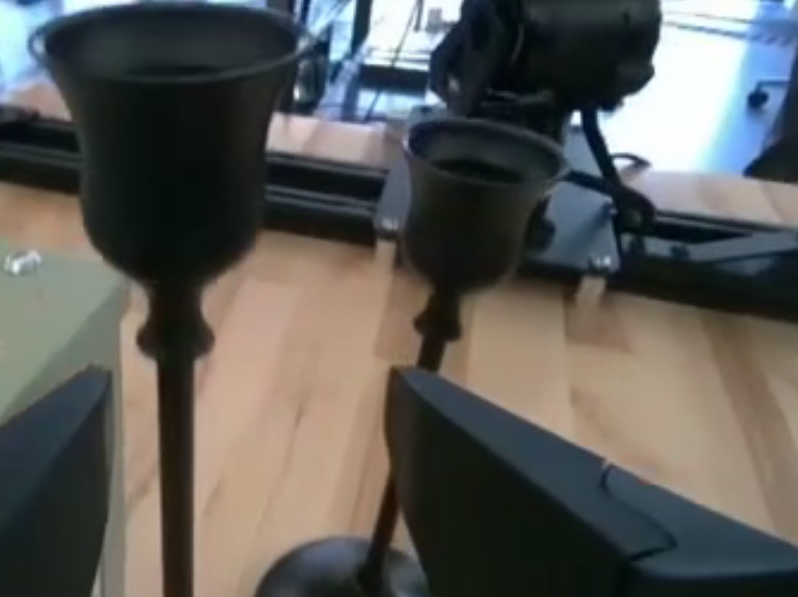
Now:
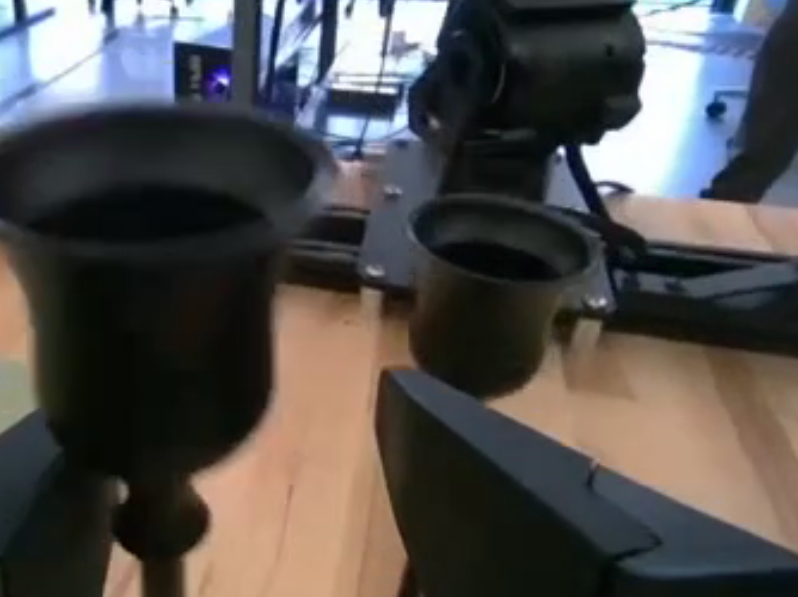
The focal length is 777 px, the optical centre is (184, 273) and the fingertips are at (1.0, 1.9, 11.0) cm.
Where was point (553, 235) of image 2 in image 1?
[532, 154]
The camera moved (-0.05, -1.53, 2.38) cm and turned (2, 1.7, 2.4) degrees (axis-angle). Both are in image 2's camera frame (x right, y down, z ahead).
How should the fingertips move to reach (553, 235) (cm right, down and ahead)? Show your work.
Same point in image 1: (532, 154)
Lens distortion: small
With the camera's turn undone = (532, 154) rotated by (-2, -1.7, -2.4) degrees = (498, 169)
Disparity in y = 169 − 235 = -66 px
Pixels from centre = 169 − 273 = -104 px
Depth = (focal length × move down − pixels from centre × move ahead) ÷ disparity = (777 × (-1.53) − (-104) × 2.38) ÷ (-66) = (-1188.81 − (-247.52)) ÷ (-66) = -941.29 ÷ (-66) = 14.3 cm
Right of the camera = (x − centre x) × depth ÷ focal length = (553 − 184) × 14.3 ÷ 777 = 6.8 cm
Down from the camera = (y − centre y) × depth ÷ focal length = (235 − 273) × 14.3 ÷ 777 = -0.7 cm
From the fingertips = (right, down, depth) − fingertips = (6.8, -0.7, 14.3) − (1.0, 1.9, 11.0) = (5.8, -2.6, 3.3) cm
Is that point where the fingertips would close? no
